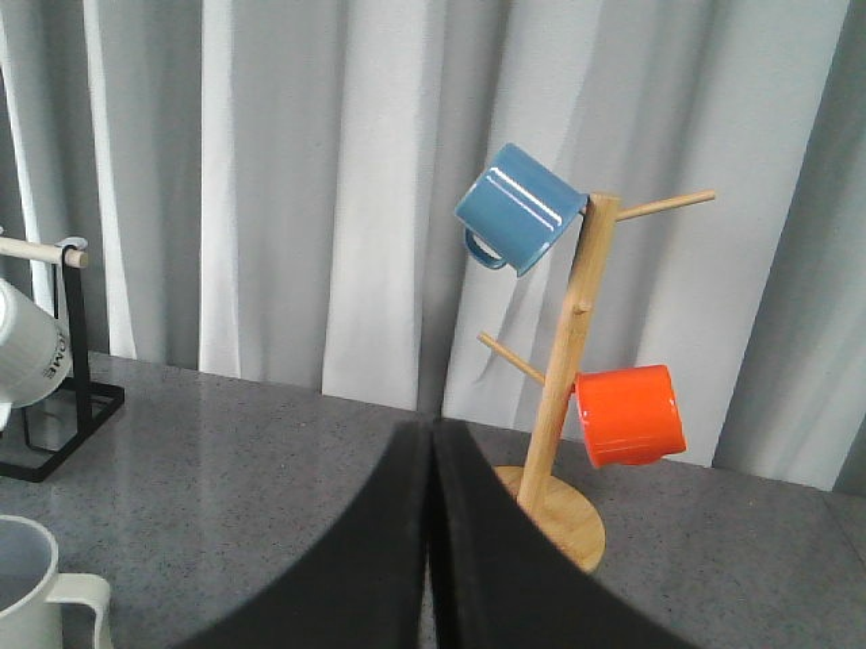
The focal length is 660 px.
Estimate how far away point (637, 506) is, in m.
0.613
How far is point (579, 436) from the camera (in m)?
0.701
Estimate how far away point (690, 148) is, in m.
0.575
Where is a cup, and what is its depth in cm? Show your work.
Location: (518, 208)
Endpoints: (474, 184), (551, 242)
Size in pixels = sqrt((551 - 474)**2 + (242 - 184)**2) = 96 px
Actual size ~ 6.4 cm
Distance from the camera = focal length * actual size / size in pixels = 660 * 6.4 / 96 = 44.0 cm
